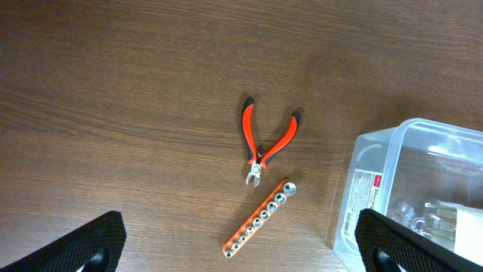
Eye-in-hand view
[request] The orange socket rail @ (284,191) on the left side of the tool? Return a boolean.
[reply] false
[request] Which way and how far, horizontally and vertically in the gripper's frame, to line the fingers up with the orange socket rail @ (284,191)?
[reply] Move the gripper 53 mm to the right and 125 mm down.
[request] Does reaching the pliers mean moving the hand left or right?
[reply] Should be right.
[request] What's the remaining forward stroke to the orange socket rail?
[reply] Roughly 175 mm ahead of the tips.
